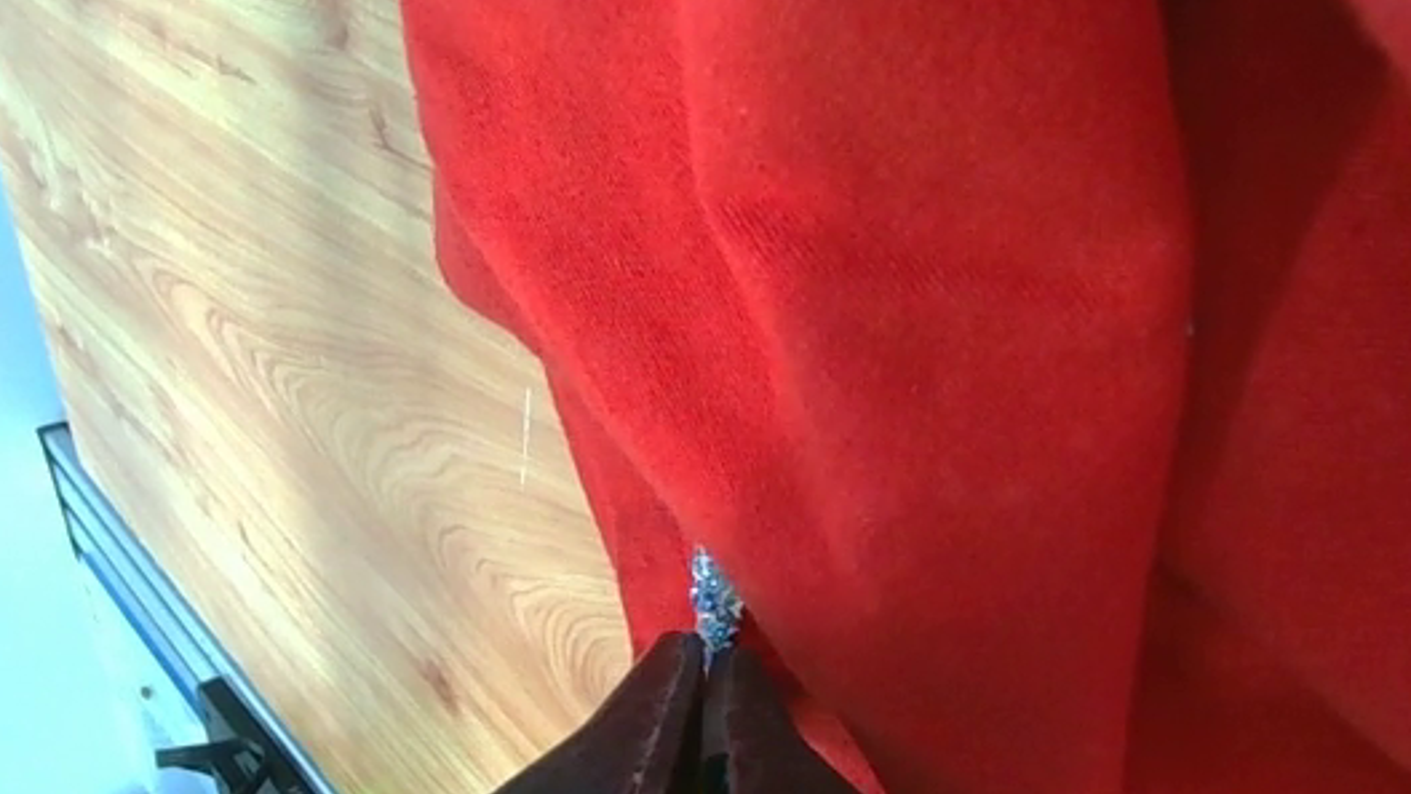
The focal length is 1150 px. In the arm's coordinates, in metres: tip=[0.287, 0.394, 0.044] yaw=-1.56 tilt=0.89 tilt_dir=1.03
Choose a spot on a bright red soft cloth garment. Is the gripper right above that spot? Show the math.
Bright red soft cloth garment: pixel (1198, 279)
Going straight down, the gripper lands at: (850, 585)
Error right in the picture ≈ 0.056 m
Error up in the picture ≈ 0.057 m
Picture right, in the arm's axes = (cos(yaw), sin(yaw)) = (cos(-1.56), sin(-1.56)) = (0.011, -1.000)
Picture up, in the arm's axes = (-sin(yaw), cos(yaw)) = (1.000, 0.011)
Move = error right × picture right + error up × picture up = 0.056 × (0.011, -1.000) + 0.057 × (1.000, 0.011) = (0.058, -0.055) m
Goal = tip + move = (0.287, 0.394) + (0.058, -0.055) = (0.345, 0.339) m
Length of the move = √(0.058² + (-0.055)²) = 0.080 m
Lined up (within 0.02 m)? 0.080 ≥ 0.02, so no
